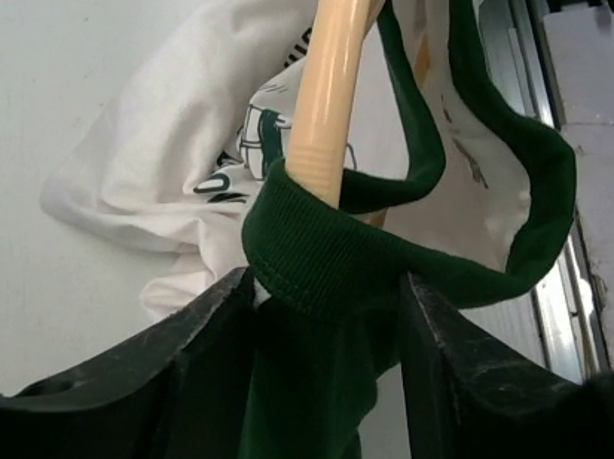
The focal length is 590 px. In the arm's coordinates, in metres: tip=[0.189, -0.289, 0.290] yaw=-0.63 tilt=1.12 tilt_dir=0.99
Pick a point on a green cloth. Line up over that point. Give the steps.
Green cloth: at (327, 268)
Spot straight below the gripper: (327, 283)
Gap right in the picture ≈ 0.003 m
Gap up in the picture ≈ 0.001 m
Picture right, in the arm's axes = (cos(yaw), sin(yaw)) = (cos(-0.63), sin(-0.63)) = (0.808, -0.589)
Picture up, in the arm's axes = (-sin(yaw), cos(yaw)) = (0.589, 0.808)
Move = gap right × picture right + gap up × picture up = 0.003 × (0.808, -0.589) + 0.001 × (0.589, 0.808) = (0.003, -0.001) m
Goal = tip + move = (0.189, -0.289) + (0.003, -0.001) = (0.192, -0.290) m
Length of the move = √(0.003² + (-0.001)²) = 0.003 m
Lined up already (within 0.02 m)? 0.003 < 0.02, so yes
